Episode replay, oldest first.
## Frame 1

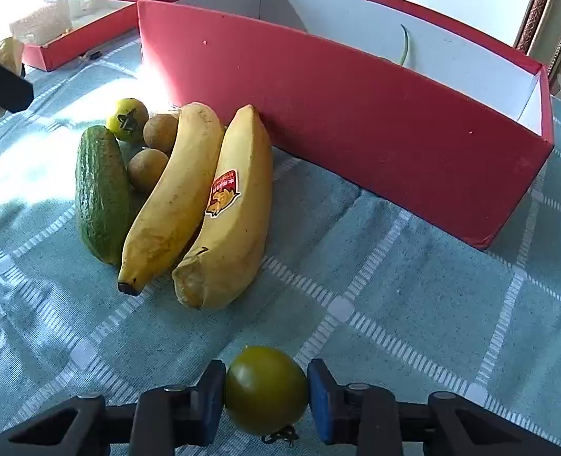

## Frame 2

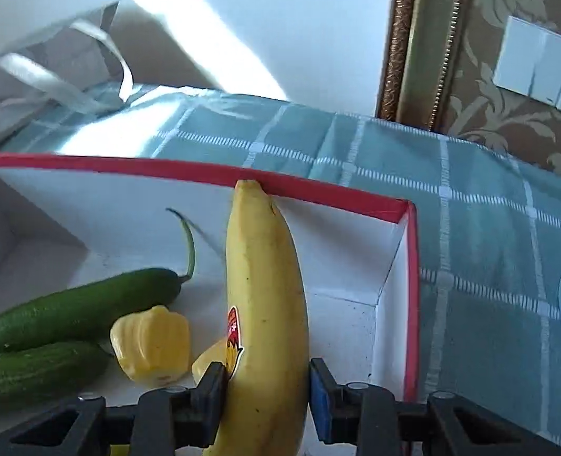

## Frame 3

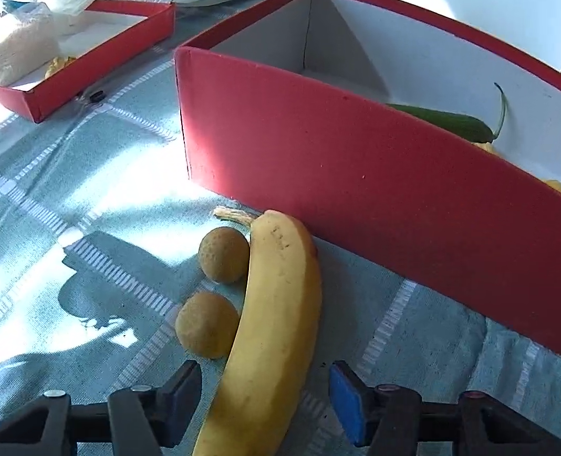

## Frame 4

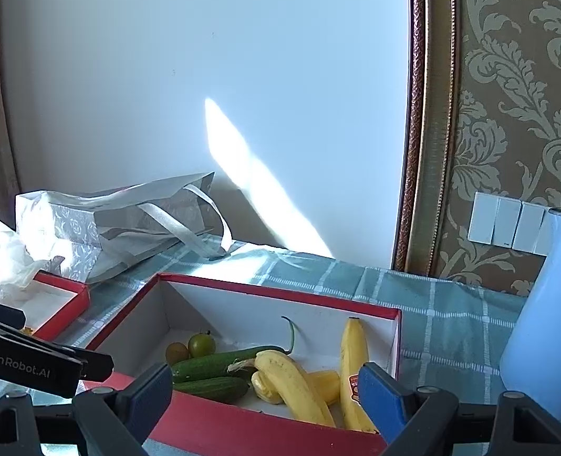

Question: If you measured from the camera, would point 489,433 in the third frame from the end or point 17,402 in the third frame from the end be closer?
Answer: point 489,433 in the third frame from the end

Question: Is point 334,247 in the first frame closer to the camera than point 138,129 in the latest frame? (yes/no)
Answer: Yes.

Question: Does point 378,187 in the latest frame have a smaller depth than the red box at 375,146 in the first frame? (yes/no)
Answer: No.

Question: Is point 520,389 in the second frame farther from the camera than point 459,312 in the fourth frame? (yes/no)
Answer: No.

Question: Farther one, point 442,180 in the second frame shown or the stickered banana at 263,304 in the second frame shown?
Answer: point 442,180 in the second frame shown

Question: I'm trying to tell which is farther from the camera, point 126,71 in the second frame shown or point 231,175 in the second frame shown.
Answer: point 126,71 in the second frame shown

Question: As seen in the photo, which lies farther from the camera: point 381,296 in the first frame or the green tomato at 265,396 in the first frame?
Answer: point 381,296 in the first frame

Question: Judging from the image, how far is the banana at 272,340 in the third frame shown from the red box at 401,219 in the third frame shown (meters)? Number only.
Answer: 0.085

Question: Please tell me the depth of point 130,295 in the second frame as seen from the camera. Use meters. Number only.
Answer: 0.219

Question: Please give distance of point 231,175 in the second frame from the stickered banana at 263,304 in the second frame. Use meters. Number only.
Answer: 0.093

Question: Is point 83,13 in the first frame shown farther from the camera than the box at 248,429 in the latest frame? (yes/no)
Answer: Yes.

